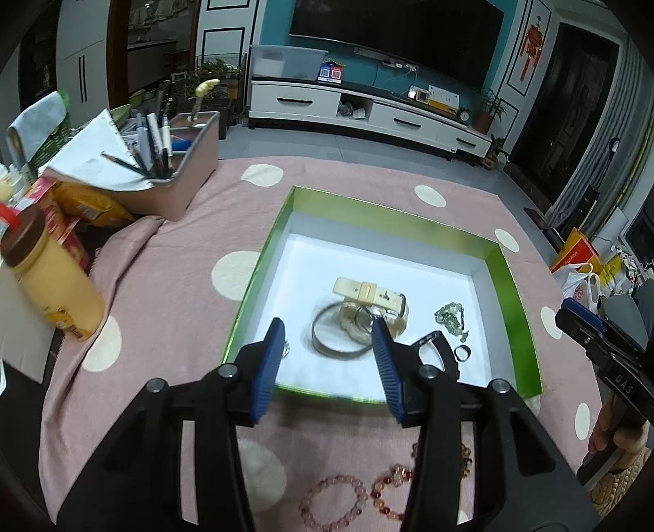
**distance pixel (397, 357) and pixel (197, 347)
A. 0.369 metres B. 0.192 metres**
B. 0.192 metres

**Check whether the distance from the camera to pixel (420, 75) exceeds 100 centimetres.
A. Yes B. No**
A. Yes

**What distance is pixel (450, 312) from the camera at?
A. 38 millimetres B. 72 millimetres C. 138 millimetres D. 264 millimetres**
D. 264 millimetres

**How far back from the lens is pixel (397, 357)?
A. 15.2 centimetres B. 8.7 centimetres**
B. 8.7 centimetres

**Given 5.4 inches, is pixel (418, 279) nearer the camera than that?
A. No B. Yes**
A. No

